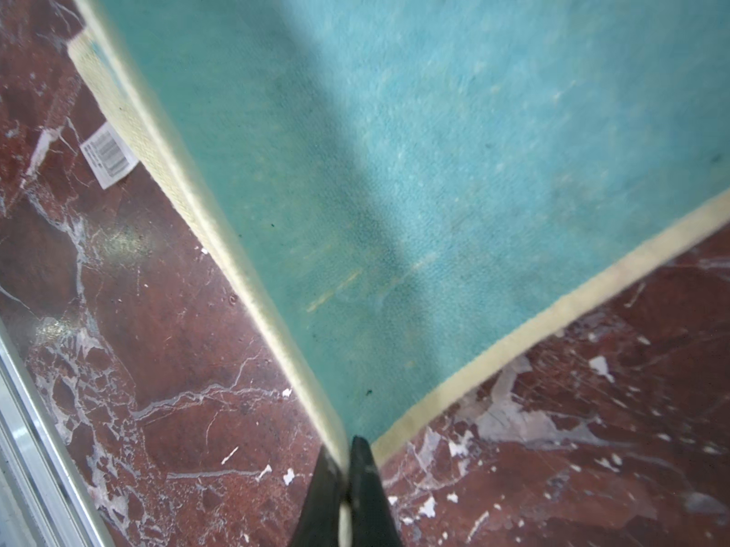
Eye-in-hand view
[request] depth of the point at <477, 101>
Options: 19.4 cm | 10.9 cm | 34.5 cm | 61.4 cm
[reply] 10.9 cm
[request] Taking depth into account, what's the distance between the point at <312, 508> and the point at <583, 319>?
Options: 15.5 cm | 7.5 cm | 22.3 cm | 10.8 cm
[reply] 10.8 cm
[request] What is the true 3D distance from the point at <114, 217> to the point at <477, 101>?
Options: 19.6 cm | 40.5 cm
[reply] 19.6 cm
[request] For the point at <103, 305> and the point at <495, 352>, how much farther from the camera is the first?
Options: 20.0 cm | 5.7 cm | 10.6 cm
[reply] 5.7 cm
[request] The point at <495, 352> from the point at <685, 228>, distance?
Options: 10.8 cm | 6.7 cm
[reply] 6.7 cm
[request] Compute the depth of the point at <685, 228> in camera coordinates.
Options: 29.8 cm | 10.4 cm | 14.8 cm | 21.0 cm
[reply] 10.4 cm
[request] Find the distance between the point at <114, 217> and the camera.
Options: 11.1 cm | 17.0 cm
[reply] 17.0 cm
